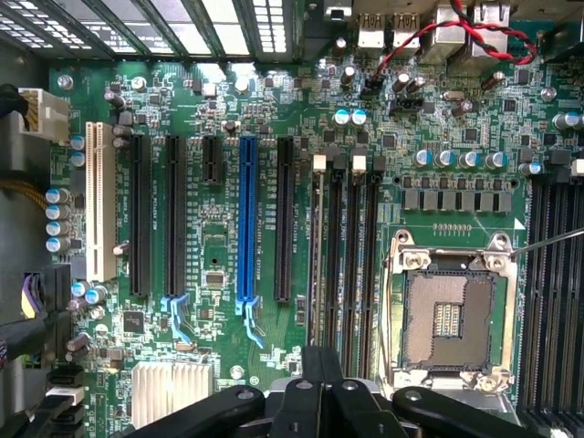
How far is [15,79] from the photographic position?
0.624ft

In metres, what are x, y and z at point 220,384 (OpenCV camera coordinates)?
(-0.042, 0.096, 0.213)

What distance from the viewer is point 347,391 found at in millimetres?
97

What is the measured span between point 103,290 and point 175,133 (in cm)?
10.1

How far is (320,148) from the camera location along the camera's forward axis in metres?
0.20

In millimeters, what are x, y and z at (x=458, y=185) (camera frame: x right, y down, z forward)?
(95, -21, 203)

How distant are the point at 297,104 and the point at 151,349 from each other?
16.7 centimetres

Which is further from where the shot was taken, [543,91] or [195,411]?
[543,91]

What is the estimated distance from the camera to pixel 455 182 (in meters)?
0.20

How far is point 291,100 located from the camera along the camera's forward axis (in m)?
0.20

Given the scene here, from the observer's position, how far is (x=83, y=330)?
21.3cm

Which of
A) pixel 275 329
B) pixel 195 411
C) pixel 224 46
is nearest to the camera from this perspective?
pixel 195 411

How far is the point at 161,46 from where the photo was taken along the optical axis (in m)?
0.19

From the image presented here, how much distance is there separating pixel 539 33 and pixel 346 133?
11.6cm

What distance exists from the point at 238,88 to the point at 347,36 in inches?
2.63

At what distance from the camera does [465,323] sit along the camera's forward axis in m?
0.21

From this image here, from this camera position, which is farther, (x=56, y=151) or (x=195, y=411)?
(x=56, y=151)
